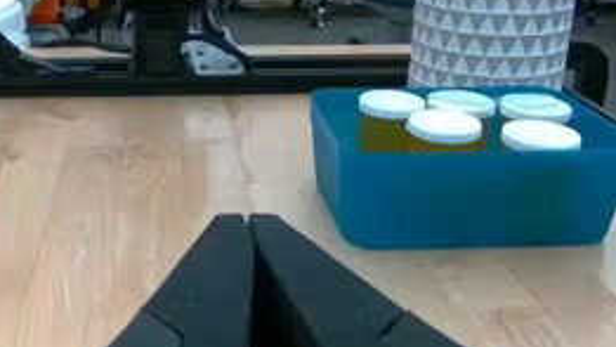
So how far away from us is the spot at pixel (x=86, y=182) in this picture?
21.8 in
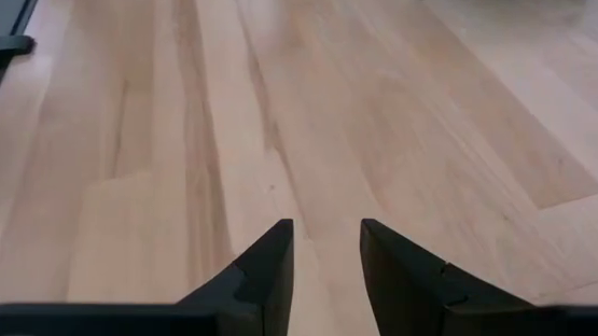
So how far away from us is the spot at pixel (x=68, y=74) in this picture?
12.4 in
